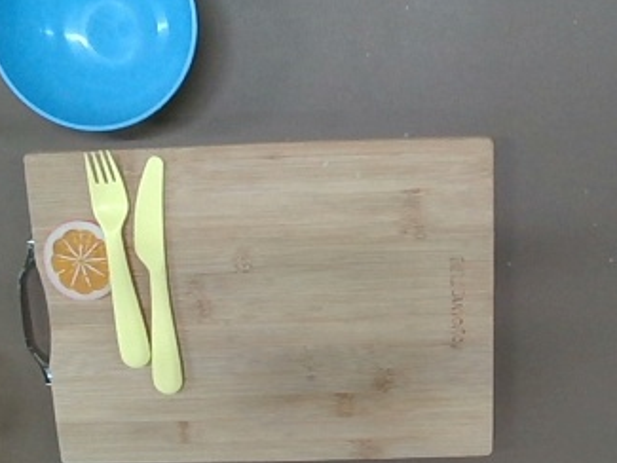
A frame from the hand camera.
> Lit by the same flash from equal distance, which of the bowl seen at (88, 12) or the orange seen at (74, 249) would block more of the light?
The bowl.
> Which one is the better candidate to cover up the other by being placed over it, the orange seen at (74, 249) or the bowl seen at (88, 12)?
The bowl.
